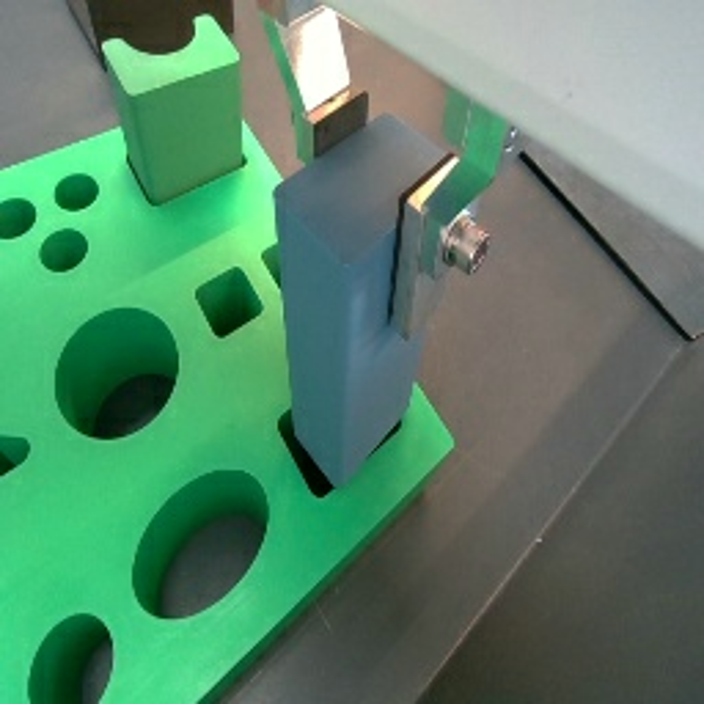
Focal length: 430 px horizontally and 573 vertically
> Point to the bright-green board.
x=243, y=400
